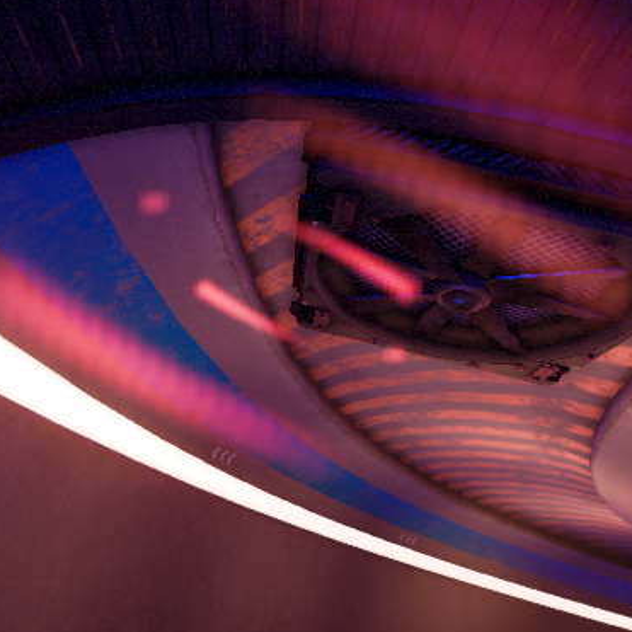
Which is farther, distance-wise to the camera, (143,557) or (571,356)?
(143,557)

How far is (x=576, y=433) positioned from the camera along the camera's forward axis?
1652cm

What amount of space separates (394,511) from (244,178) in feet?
78.1

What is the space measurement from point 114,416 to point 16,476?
3.40 m

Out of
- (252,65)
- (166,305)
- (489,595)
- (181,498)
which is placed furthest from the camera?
(489,595)

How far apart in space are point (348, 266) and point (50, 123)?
592cm

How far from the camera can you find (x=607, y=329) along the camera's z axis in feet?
31.2

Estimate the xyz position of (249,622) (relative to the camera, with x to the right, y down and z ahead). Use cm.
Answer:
(-252, 1127, 2064)

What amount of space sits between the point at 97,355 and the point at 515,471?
1942 centimetres

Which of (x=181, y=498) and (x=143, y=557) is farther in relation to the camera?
(x=181, y=498)

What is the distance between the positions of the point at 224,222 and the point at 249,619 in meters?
17.2

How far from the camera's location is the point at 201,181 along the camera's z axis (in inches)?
308

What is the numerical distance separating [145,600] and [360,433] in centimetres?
964

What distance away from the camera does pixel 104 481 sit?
12.8 metres

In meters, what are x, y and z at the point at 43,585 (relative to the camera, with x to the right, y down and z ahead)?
(-5.64, 5.51, 11.26)

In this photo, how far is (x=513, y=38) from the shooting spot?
5446 mm

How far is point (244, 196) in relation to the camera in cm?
907

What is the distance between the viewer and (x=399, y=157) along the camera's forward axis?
6789mm

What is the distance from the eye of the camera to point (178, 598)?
16.8m

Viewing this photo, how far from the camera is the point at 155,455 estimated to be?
51.0ft

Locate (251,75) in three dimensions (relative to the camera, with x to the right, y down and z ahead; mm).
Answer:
(-747, -2736, 6028)

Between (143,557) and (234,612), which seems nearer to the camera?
(143,557)

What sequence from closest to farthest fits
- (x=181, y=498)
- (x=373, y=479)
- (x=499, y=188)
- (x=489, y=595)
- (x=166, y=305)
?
(x=499, y=188), (x=166, y=305), (x=181, y=498), (x=373, y=479), (x=489, y=595)
